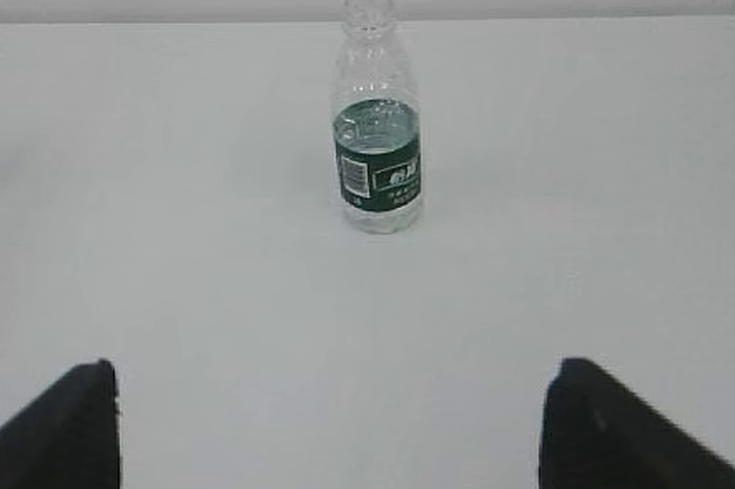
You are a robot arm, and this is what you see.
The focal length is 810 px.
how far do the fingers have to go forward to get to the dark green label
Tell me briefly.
About 0.415 metres.
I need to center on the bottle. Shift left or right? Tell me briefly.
From what I can see, right.
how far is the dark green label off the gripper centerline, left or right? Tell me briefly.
Around 0.045 metres to the right.
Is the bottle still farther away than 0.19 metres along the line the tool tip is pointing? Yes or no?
yes
